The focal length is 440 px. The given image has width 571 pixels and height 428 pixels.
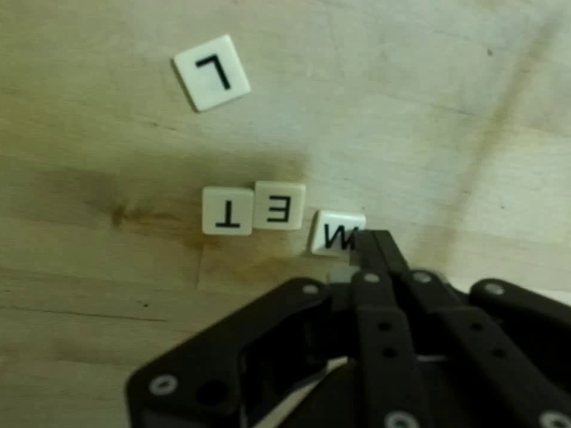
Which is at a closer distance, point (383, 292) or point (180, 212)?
point (383, 292)

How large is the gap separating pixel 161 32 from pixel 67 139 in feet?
0.159

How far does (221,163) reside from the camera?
15.7cm

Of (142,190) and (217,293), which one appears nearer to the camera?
(142,190)

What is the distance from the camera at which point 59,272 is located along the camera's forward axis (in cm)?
17.2

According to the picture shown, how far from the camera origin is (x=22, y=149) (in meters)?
0.147

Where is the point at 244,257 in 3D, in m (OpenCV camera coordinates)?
(-0.017, 0.018, 0.178)

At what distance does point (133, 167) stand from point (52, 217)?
1.44 inches

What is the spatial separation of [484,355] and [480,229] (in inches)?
4.25

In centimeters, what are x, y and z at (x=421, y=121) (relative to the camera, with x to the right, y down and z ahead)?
(4.9, -3.3, 15.7)

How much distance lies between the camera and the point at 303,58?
142mm

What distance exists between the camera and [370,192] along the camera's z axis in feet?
0.555

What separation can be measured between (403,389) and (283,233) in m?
0.103

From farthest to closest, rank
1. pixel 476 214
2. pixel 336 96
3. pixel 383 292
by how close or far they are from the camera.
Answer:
pixel 476 214, pixel 336 96, pixel 383 292

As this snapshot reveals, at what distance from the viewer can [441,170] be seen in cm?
16.8

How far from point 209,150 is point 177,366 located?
84 mm

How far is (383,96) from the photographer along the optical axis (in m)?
0.151

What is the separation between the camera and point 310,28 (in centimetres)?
13.8

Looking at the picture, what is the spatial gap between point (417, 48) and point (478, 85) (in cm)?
2.7

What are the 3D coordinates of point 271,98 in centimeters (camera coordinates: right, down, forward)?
(-0.5, -3.9, 14.8)

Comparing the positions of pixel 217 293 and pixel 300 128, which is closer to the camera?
pixel 300 128

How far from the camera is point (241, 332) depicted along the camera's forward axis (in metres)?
0.101

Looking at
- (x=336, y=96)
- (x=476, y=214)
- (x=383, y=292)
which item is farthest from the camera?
(x=476, y=214)
